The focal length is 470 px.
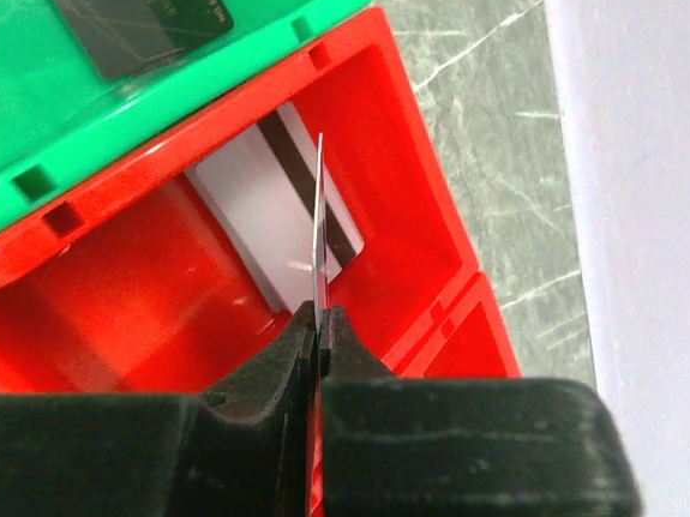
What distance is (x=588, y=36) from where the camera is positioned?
1.233ft

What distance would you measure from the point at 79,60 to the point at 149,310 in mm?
100

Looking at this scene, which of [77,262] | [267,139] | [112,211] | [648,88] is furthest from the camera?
[648,88]

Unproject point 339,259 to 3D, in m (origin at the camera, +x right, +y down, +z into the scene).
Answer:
(-0.003, 0.001, 0.244)

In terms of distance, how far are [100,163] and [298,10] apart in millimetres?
77

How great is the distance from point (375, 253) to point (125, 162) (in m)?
0.148

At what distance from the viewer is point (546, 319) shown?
422 mm

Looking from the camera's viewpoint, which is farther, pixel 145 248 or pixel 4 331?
pixel 145 248

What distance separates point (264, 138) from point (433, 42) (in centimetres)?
15.1

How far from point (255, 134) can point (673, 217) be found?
36.7 centimetres

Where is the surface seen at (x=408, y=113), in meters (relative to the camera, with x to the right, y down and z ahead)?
(0.024, -0.054, 0.176)

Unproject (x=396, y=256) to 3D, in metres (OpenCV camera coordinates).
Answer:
(0.025, -0.001, 0.234)

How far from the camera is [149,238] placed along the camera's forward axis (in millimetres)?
195

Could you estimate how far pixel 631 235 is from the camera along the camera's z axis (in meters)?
0.426

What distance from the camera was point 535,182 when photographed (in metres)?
0.385

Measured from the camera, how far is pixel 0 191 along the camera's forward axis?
102 millimetres

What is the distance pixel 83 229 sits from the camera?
0.112 metres

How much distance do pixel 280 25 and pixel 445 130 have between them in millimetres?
190

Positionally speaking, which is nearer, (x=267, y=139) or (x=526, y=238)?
(x=267, y=139)

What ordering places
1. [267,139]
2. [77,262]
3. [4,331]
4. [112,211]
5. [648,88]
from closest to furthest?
[112,211]
[4,331]
[77,262]
[267,139]
[648,88]

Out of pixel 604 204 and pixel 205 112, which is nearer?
pixel 205 112

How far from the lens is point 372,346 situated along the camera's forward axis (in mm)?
196

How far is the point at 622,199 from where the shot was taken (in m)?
0.418
